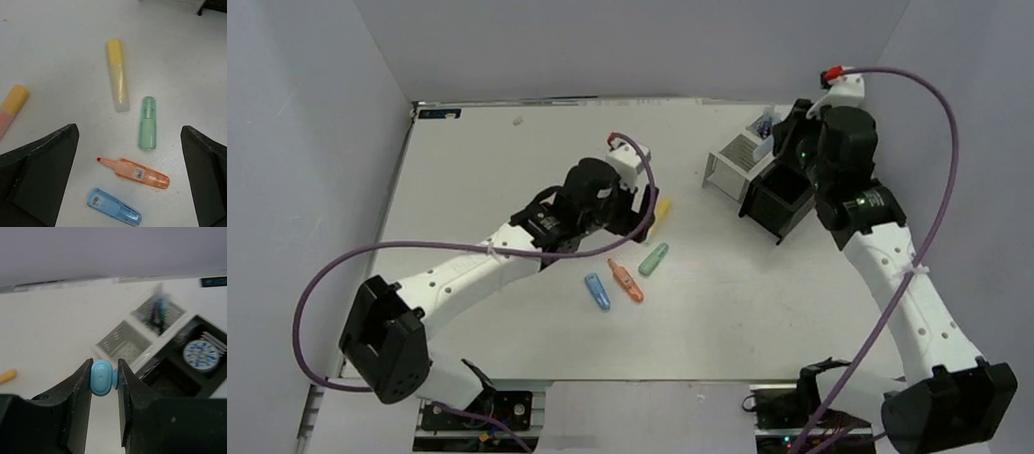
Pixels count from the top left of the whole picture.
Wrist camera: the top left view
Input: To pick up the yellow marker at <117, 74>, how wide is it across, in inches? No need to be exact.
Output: 1
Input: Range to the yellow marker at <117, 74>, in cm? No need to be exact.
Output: 32
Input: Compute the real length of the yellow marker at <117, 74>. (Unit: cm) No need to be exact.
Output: 12
